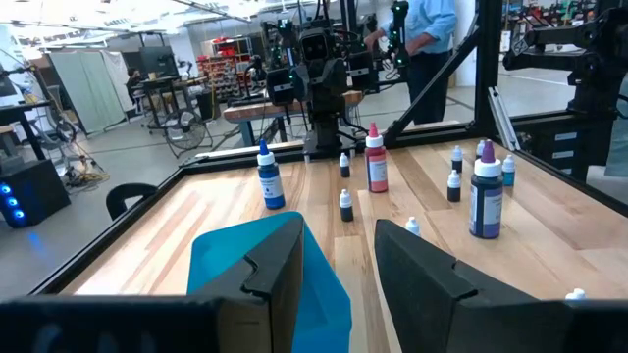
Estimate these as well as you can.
Seen from the camera, does reaching the white cap at (345, 196) from its right put the hand between the bottle at (487, 187) and the white cap at (345, 196)?
Answer:
Yes
From the camera's angle, does the bottle at (487, 187) head right if it's pushed away from the white cap at (345, 196)?
Answer:
Yes
